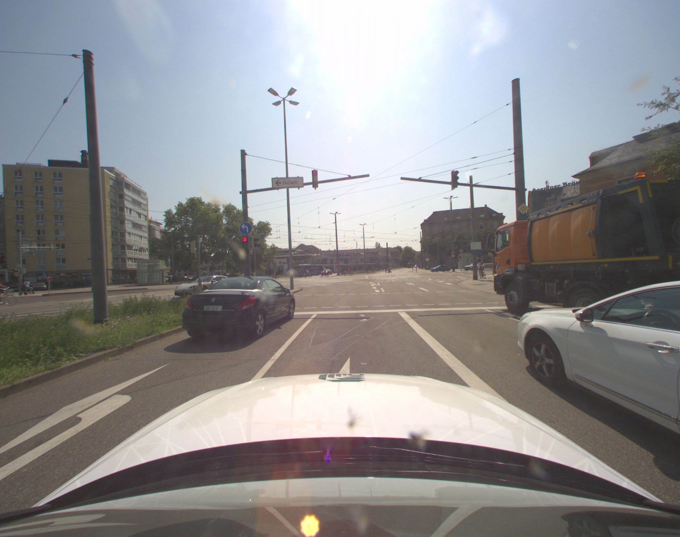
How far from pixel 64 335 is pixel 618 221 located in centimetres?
1080

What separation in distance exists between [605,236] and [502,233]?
4.14 meters

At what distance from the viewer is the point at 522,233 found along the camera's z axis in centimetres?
911

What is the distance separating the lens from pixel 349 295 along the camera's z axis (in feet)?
53.8

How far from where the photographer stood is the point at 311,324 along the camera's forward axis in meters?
7.68

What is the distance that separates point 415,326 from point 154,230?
86.7 metres

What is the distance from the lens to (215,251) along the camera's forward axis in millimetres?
66972

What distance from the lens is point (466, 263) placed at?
241ft

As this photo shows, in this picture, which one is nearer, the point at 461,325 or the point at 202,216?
the point at 461,325

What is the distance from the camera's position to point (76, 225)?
175 ft

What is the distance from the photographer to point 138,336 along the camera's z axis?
19.6 ft

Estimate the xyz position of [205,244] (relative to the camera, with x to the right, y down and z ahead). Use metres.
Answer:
(-33.54, -5.87, 69.47)

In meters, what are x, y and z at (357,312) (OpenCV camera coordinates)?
(0.60, 1.52, 9.79)

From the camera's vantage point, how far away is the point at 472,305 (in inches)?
441

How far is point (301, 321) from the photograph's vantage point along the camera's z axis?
8.10 meters

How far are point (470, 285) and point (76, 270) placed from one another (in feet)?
224

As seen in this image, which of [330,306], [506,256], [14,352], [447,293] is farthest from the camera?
[447,293]

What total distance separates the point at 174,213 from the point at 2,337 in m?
71.4

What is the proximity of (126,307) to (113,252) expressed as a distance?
63.1 meters

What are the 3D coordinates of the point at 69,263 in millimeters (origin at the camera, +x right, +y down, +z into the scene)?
(-51610, -942, 52950)

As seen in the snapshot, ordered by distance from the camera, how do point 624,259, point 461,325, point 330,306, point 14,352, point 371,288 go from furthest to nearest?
point 371,288 > point 330,306 > point 461,325 > point 624,259 > point 14,352

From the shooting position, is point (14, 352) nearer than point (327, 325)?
Yes

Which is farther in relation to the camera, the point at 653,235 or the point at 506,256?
the point at 506,256
